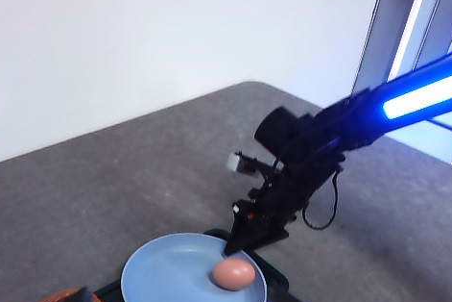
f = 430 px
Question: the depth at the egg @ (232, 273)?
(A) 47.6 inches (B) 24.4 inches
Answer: (B)

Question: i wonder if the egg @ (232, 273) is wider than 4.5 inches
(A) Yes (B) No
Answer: (B)

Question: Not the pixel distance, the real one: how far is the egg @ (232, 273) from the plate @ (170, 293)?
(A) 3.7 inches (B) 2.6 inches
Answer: (A)

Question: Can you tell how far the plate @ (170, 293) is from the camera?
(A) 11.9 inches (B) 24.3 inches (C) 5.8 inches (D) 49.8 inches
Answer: (B)

